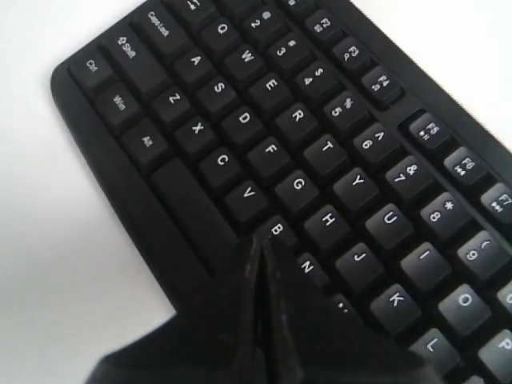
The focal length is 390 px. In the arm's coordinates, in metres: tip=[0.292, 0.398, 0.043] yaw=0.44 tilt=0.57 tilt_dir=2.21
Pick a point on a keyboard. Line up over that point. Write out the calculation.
Keyboard: pixel (226, 120)
Spot straight below the gripper: (268, 279)
Gap right in the image ≈ -0.020 m
Gap up in the image ≈ 0.067 m
Image right, in the arm's axes = (cos(yaw), sin(yaw)) = (cos(0.44), sin(0.44)) = (0.905, 0.426)
Image up, in the arm's axes = (-sin(yaw), cos(yaw)) = (-0.426, 0.905)
Move = gap right * image right + gap up * image up = -0.020 * (0.905, 0.426) + 0.067 * (-0.426, 0.905) = (-0.047, 0.052) m
Goal = tip + move = (0.292, 0.398) + (-0.047, 0.052) = (0.245, 0.450) m
Length of the move = sqrt((-0.047)^2 + 0.052^2) = 0.070 m
Already lined up (within 0.02 m)? 0.070 >= 0.02, so no
